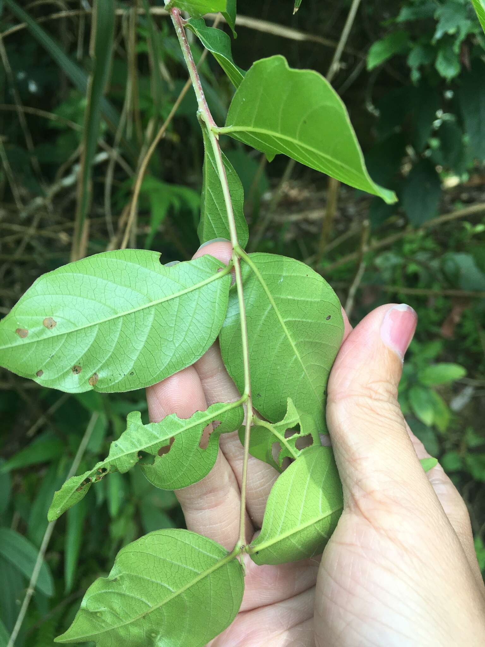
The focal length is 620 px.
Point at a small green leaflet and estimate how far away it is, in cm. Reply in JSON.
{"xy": [160, 445], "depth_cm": 20.2}
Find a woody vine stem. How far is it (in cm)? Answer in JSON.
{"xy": [235, 252], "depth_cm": 21.4}
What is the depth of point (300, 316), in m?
0.214
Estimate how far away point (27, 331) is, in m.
0.192
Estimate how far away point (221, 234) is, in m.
0.229
